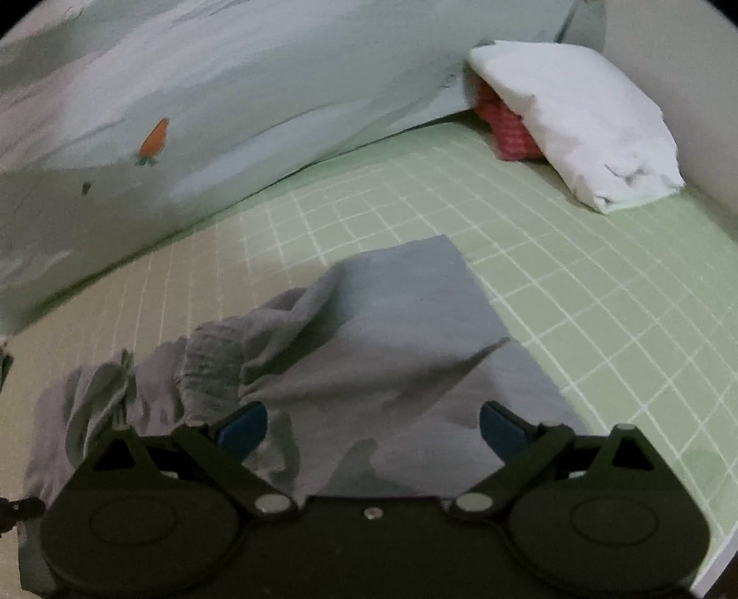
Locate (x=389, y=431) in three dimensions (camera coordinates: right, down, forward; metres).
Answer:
(0.007, 0.063, 0.189)

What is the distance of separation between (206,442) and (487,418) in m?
0.094

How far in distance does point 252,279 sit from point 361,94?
0.966 feet

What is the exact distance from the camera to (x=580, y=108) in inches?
12.81

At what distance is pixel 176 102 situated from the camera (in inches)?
10.95

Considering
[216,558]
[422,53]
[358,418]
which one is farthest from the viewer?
[422,53]

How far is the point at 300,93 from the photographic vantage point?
350 millimetres

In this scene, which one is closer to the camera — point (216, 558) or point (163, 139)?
point (216, 558)

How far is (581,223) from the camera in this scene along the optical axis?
1.006 ft

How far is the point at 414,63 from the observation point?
38.4 cm

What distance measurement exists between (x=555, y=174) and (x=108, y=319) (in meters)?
0.606

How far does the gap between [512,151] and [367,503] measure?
0.467 m

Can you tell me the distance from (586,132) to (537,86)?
0.100 m

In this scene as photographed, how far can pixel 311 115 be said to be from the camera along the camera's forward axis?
0.387m

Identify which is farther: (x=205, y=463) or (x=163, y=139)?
(x=163, y=139)

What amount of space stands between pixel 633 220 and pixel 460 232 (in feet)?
0.708

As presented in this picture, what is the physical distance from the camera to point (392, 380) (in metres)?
0.210

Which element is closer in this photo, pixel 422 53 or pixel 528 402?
pixel 528 402

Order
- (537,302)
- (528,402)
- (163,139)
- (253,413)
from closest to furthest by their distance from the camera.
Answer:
(253,413) → (528,402) → (537,302) → (163,139)

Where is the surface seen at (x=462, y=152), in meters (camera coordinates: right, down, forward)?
(0.125, -0.242, 0.442)

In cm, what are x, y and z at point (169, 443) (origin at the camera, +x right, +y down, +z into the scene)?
(-5.6, 3.3, 7.7)

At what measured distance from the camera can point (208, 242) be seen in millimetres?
396

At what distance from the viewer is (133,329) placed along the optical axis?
12.46 inches
